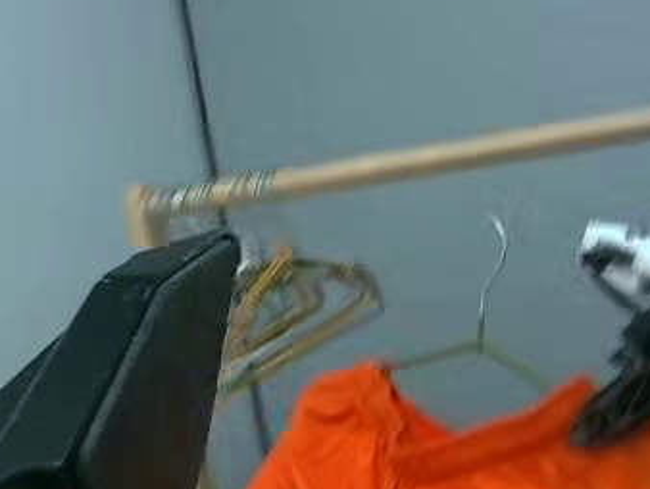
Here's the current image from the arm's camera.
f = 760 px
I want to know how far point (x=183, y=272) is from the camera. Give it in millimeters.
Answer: 88 millimeters
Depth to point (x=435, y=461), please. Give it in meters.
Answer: 0.460 meters
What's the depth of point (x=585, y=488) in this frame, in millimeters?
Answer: 420 millimeters
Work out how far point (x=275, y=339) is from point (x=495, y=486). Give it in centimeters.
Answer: 36.3 centimeters
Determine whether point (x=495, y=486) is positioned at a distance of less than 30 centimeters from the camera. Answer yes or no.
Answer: no
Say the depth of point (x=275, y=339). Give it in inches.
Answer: 30.4 inches
